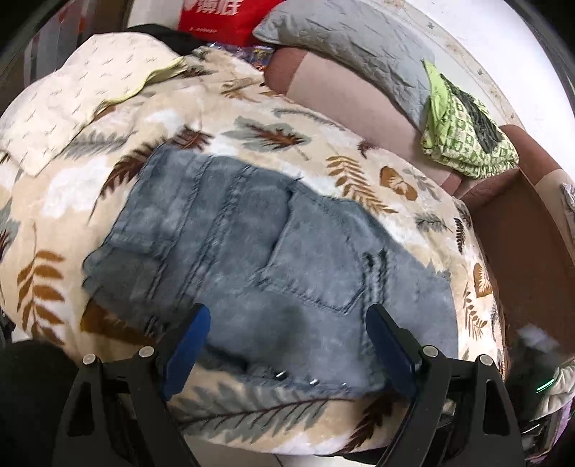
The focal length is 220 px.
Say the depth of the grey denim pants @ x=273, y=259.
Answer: 175 millimetres
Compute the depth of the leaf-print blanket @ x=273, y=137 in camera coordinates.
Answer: 342 millimetres
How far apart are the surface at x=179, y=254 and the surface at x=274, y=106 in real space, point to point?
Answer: 424 millimetres
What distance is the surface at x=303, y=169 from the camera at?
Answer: 320 millimetres
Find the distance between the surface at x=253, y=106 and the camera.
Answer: 389 millimetres
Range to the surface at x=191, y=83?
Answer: 356 millimetres
